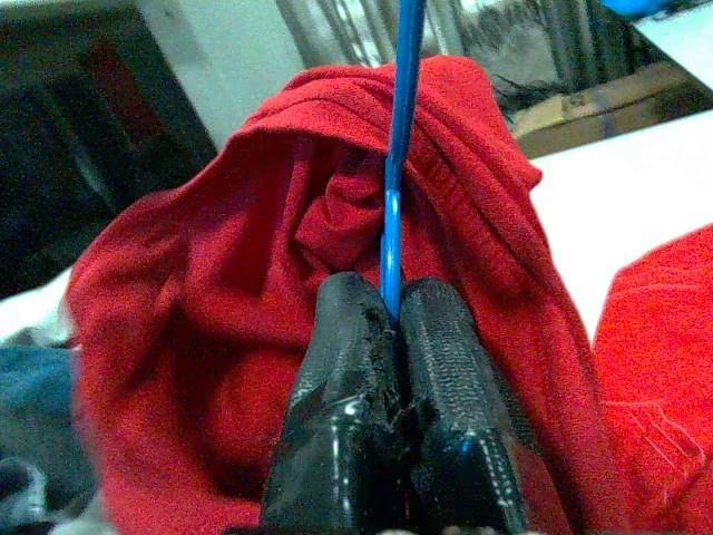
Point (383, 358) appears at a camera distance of 6.6cm.
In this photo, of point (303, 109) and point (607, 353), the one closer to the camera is point (303, 109).
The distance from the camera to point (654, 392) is 23.0cm.
